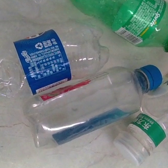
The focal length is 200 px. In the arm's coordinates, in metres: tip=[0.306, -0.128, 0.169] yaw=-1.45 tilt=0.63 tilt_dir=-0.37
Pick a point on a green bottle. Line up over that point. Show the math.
Green bottle: pixel (131, 4)
Where the gripper would land: (43, 129)
Gap right in the picture ≈ 0.089 m
Gap up in the picture ≈ 0.127 m
Picture right, in the arm's axes = (cos(yaw), sin(yaw)) = (cos(-1.45), sin(-1.45)) = (0.121, -0.993)
Picture up, in the arm's axes = (-sin(yaw), cos(yaw)) = (0.993, 0.121)
Move = gap right · picture right + gap up · picture up = 0.089 · (0.121, -0.993) + 0.127 · (0.993, 0.121) = (0.137, -0.073) m
New position = tip + move = (0.306, -0.128) + (0.137, -0.073) = (0.443, -0.201) m
Distance to move = √(0.137² + (-0.073)²) = 0.155 m
Already lined up (within 0.02 m)? 0.155 ≥ 0.02, so no
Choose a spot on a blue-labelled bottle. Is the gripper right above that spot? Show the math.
Blue-labelled bottle: pixel (31, 63)
Where the gripper would land: (43, 129)
Gap right in the picture ≈ -0.014 m
Gap up in the picture ≈ 0.060 m
Picture right, in the arm's axes = (cos(yaw), sin(yaw)) = (cos(-1.45), sin(-1.45)) = (0.121, -0.993)
Picture up, in the arm's axes = (-sin(yaw), cos(yaw)) = (0.993, 0.121)
Move = gap right · picture right + gap up · picture up = -0.014 · (0.121, -0.993) + 0.060 · (0.993, 0.121) = (0.058, 0.021) m
New position = tip + move = (0.306, -0.128) + (0.058, 0.021) = (0.364, -0.107) m
Distance to move = √(0.058² + 0.021²) = 0.062 m
Lined up (within 0.02 m)? 0.062 ≥ 0.02, so no
